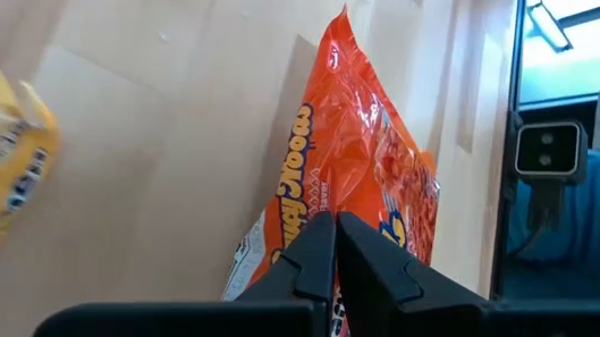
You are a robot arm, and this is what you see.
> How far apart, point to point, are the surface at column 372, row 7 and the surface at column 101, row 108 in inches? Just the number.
6.5
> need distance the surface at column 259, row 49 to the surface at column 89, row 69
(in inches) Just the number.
2.8
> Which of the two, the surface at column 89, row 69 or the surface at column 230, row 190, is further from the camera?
surface at column 230, row 190
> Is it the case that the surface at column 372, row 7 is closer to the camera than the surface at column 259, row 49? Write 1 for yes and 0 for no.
0
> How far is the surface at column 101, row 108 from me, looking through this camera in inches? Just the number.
4.8
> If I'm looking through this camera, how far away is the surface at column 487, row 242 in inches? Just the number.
11.8
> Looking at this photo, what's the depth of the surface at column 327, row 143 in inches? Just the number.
4.5
